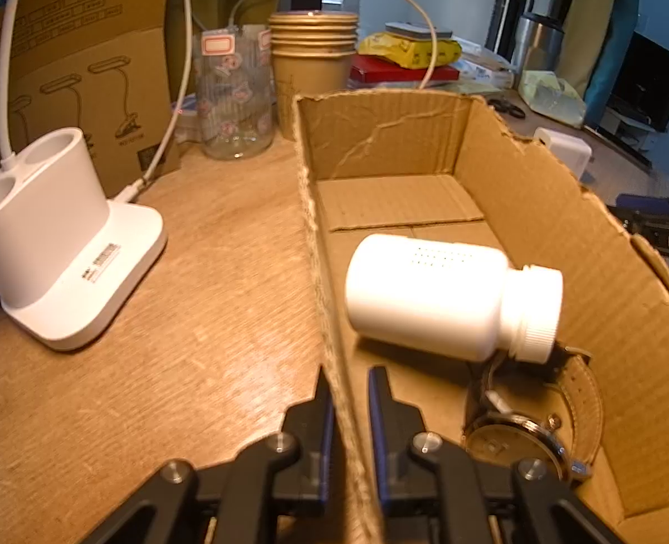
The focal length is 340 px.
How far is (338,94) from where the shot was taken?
19.1 cm

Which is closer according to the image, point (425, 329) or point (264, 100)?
point (425, 329)

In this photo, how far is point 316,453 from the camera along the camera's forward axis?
0.07 m

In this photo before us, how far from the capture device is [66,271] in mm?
148

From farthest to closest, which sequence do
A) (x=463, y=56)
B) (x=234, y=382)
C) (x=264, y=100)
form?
(x=463, y=56) > (x=264, y=100) > (x=234, y=382)

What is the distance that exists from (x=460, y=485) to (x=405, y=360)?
0.266 feet

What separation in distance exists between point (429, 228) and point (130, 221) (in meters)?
0.18

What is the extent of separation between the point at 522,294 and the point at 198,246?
6.52 inches

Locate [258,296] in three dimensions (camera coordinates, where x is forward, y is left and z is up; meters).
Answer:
(0.163, 0.037, -0.012)

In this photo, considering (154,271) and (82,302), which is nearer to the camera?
(82,302)

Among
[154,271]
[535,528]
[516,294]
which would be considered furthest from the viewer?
[154,271]

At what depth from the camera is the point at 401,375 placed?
5.32 inches

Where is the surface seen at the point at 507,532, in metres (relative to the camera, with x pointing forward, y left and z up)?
(0.053, -0.039, -0.058)

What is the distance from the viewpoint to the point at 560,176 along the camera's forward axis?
139mm

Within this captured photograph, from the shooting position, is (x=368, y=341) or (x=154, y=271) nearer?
(x=368, y=341)

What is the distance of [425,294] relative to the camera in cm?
10.9

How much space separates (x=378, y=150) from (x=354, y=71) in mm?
211

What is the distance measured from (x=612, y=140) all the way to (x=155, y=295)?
63.9 cm

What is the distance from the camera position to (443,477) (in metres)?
0.06

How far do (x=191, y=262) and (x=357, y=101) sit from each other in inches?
5.46

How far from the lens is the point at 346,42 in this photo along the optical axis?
0.719ft

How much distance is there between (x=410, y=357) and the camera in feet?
0.46

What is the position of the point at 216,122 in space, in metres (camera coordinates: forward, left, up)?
(0.229, 0.089, 0.113)
